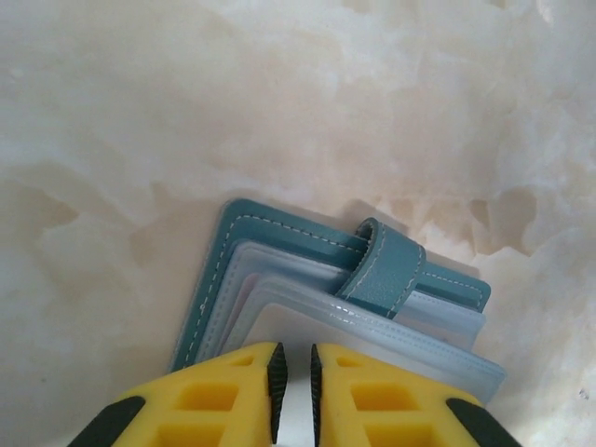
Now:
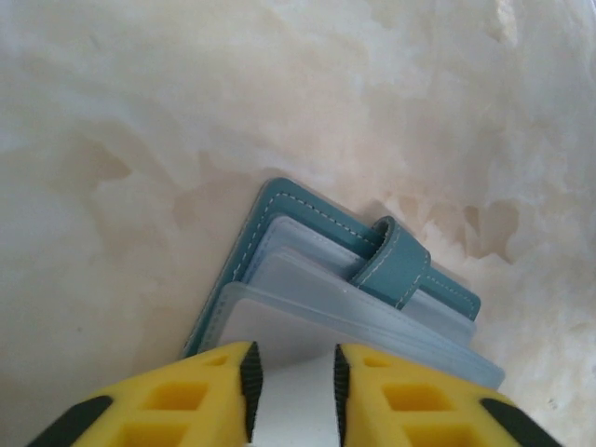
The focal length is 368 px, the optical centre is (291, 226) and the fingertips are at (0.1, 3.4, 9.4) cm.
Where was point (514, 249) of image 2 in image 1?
[532, 239]
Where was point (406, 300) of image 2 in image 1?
[398, 307]
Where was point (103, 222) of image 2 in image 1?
[54, 270]
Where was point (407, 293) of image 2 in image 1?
[399, 300]
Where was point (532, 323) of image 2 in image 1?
[556, 315]
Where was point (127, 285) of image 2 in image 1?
[89, 330]
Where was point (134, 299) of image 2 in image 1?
[99, 343]
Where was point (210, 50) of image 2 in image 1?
[150, 71]
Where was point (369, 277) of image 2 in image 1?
[356, 287]
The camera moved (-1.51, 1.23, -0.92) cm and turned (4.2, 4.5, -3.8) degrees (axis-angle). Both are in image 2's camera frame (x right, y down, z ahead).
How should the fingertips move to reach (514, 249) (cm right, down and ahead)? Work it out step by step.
In image 1: (532, 239)
Lens distortion: small
Corrected for the turn = (532, 239) rotated by (-4.2, -4.5, 3.8) degrees = (492, 279)
Disparity in y = 279 − 249 = 30 px
Pixels from centre = 279 − 226 = 53 px
Depth = (focal length × move down − pixels from centre × move ahead) / disparity = (368 × 1.23 − 53 × (-0.92)) / 30 = (452.64 − (-48.76)) / 30 = 501.4 / 30 = 16.7 cm
Right of the camera = (x − centre x) × depth / focal length = (514 − 291) × 16.7 / 368 = 10.1 cm
Down from the camera = (y − centre y) × depth / focal length = (249 − 226) × 16.7 / 368 = 1.0 cm
From the fingertips = (right, down, depth) − fingertips = (10.1, 1.0, 16.7) − (0.1, 3.4, 9.4) = (10.0, -2.4, 7.3) cm
If I closed now, would that point be between the fingertips? no
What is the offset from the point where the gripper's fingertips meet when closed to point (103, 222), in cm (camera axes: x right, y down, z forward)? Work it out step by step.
In image 1: (54, 270)
Lens distortion: small
Corrected for the turn = (54, 270) rotated by (-4.2, -4.5, 3.8) degrees = (4, 283)
Disparity in x = 4 − 103 = -99 px
Pixels from centre = 4 − 291 = -287 px
Depth = (focal length × move right − pixels from centre × move ahead) / disparity = (368 × (-1.51) − (-287) × (-0.92)) / (-99) = (-555.68 − 264.04) / (-99) = -819.72 / (-99) = 8.3 cm
Right of the camera = (x − centre x) × depth / focal length = (103 − 291) × 8.3 / 368 = -4.2 cm
Down from the camera = (y − centre y) × depth / focal length = (222 − 226) × 8.3 / 368 = -0.1 cm
From the fingertips = (right, down, depth) − fingertips = (-4.2, -0.1, 8.3) − (0.1, 3.4, 9.4) = (-4.3, -3.5, -1.1) cm
If I closed now, would that point be between the fingertips? no
